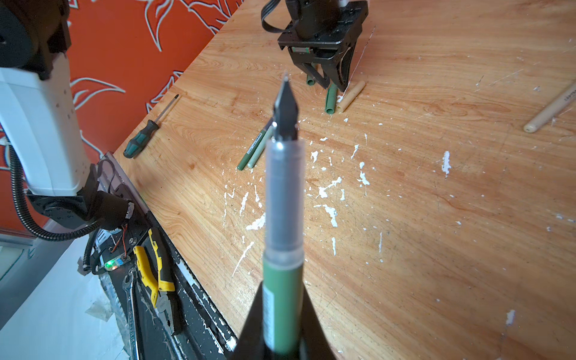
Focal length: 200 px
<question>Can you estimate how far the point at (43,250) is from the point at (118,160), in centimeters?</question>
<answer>26.8 cm</answer>
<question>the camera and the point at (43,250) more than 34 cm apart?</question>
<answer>yes</answer>
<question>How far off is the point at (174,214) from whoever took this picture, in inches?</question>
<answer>15.0 in</answer>
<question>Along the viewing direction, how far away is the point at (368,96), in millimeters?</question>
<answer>319 mm</answer>
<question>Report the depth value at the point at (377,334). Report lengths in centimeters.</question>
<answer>19.2 cm</answer>
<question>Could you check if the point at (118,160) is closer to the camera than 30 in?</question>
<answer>yes</answer>
